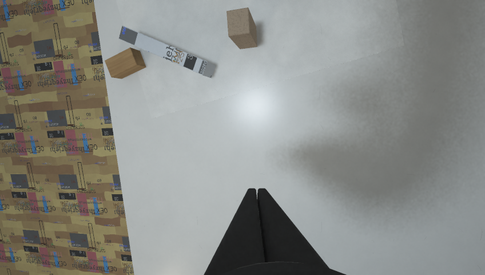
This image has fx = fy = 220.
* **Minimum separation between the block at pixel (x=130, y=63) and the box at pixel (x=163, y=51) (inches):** 0.2
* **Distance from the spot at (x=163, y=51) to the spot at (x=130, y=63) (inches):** 2.7
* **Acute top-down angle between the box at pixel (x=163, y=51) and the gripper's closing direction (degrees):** 23
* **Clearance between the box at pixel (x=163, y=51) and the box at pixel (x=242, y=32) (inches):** 1.7
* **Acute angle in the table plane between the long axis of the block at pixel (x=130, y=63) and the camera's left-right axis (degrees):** 20
